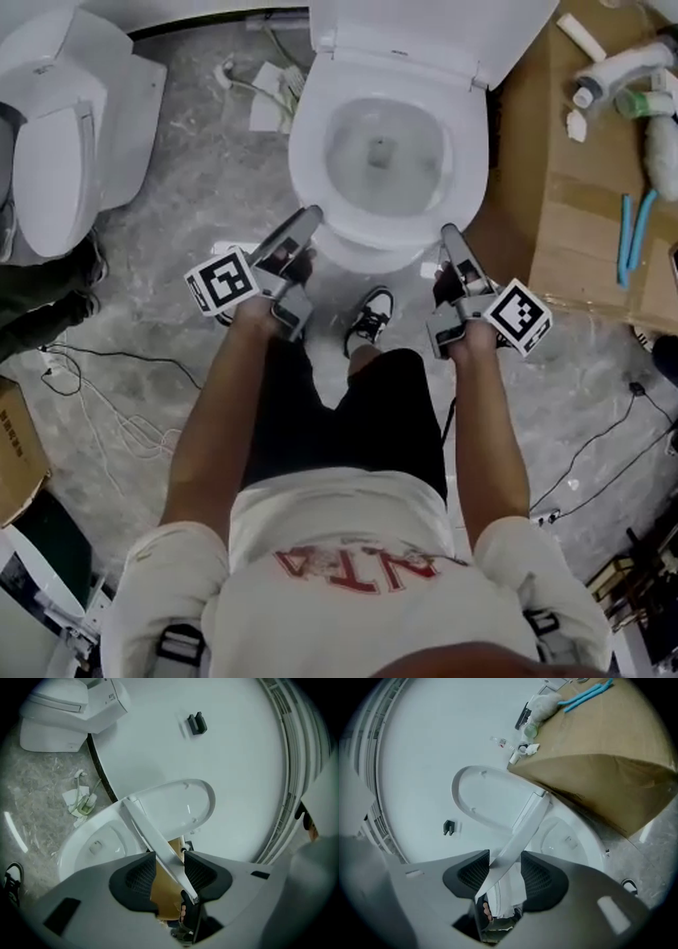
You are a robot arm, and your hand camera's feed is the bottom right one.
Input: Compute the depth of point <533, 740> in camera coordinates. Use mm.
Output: 272
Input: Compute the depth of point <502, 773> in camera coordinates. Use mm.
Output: 390
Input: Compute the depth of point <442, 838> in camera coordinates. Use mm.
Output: 891
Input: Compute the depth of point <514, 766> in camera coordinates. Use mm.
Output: 422
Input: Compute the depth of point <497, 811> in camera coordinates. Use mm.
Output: 533
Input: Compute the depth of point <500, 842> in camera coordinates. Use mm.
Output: 1073
